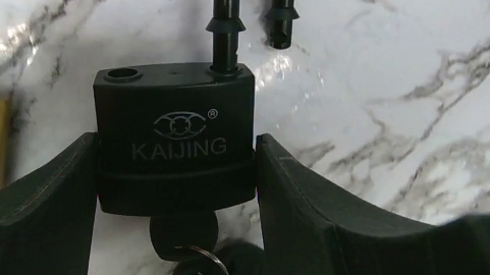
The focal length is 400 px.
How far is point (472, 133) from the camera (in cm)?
19.5
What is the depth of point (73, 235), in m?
0.104
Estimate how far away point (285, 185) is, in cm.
9.4
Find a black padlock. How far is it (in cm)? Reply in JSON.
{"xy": [175, 122], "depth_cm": 12.7}
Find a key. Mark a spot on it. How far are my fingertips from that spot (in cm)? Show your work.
Where the fingertips would meet: at (180, 141), depth ≈ 14.9 cm
Key: at (175, 233), depth ≈ 14.8 cm
Forward = object depth - fingertip depth = 14.8 - 14.9 = -0.1 cm
Right of the fingertips ≈ -0.2 cm
Down from the fingertips ≈ 3.4 cm
Distance = √(forward² + right² + down²) = √((-0.1)² + (-0.2)² + 3.4²) = 3.4 cm
